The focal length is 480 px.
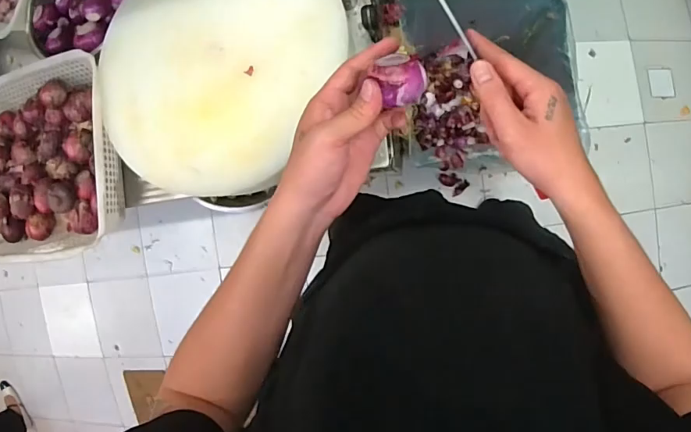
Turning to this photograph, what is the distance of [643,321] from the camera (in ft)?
1.13

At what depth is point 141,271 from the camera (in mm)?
1576

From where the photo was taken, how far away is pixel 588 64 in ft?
4.38

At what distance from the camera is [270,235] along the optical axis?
0.41 m

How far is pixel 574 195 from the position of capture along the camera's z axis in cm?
35.6

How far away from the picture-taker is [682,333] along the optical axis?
13.55 inches

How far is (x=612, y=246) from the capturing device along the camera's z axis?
357mm

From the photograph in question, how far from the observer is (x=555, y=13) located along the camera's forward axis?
2.737 feet

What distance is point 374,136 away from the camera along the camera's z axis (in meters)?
0.44

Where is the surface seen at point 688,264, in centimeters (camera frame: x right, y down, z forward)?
(114.5, 17.0, 132.3)

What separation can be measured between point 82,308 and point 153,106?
1.34 metres

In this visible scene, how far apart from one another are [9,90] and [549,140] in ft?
2.65

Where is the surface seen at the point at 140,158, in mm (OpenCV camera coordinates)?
(-278, -76, 606)

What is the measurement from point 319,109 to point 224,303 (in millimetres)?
192

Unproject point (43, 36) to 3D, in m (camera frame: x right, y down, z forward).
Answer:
(-0.523, -0.292, 0.655)
